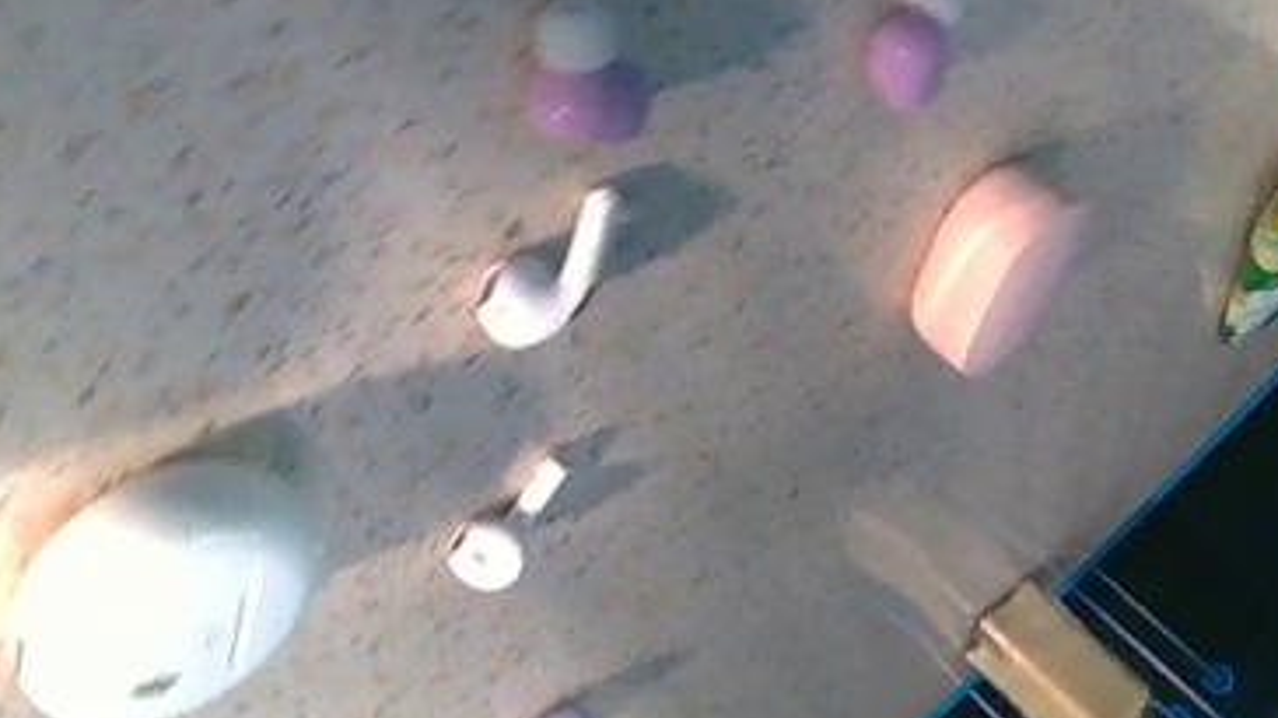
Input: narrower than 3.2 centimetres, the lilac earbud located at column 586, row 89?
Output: Yes
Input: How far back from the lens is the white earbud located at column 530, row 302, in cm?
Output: It's roughly 23.9 centimetres from the lens.
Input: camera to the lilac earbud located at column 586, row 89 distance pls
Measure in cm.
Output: Estimated at 21.2 centimetres.
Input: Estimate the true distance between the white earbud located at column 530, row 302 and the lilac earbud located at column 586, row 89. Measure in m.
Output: 0.044 metres or so.
